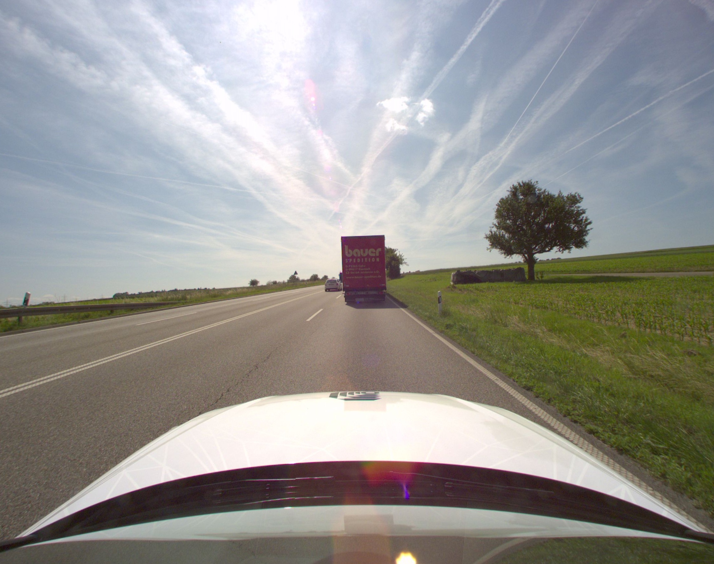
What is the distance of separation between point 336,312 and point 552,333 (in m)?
7.86

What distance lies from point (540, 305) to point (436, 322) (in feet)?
24.7

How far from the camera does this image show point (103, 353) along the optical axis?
6.64m

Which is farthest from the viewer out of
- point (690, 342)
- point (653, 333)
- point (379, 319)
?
point (379, 319)

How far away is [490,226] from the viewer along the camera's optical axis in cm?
3673

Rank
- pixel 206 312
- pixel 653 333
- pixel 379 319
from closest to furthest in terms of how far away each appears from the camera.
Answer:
pixel 653 333
pixel 379 319
pixel 206 312

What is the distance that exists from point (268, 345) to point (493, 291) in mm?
22400

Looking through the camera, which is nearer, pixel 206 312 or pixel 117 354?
pixel 117 354

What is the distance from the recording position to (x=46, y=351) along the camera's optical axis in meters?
7.10

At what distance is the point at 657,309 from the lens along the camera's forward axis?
36.7 feet

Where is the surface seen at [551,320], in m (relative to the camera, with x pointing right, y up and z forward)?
(6.23, -1.21, 9.97)

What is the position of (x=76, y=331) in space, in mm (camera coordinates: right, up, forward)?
(-9389, -1656, 10064)

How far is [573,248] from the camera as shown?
34.7 meters

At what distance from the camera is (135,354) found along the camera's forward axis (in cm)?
637

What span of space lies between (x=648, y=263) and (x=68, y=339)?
6388cm

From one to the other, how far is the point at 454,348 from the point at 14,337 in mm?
13233

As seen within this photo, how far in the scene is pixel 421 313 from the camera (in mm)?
12197

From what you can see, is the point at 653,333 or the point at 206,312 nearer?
the point at 653,333

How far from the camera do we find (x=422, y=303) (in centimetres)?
1561

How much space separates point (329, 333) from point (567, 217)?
116 feet

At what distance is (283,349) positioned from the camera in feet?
21.9

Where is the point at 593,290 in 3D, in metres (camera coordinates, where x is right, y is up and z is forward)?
(16.52, -0.57, 21.81)

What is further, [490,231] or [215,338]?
[490,231]
